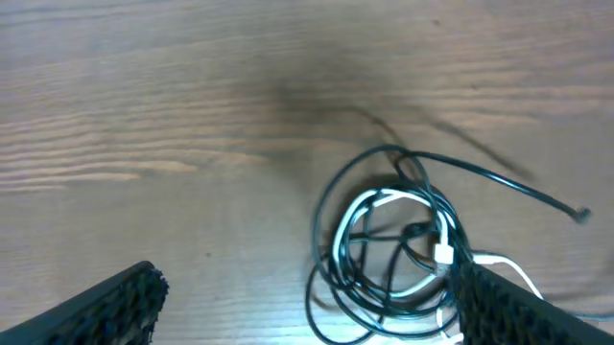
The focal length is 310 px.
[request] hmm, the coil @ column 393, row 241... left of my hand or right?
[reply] right
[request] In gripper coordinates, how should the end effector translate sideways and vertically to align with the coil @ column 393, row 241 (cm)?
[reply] right 7.9 / down 11.2
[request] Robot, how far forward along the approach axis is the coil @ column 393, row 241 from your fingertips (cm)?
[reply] 16.1
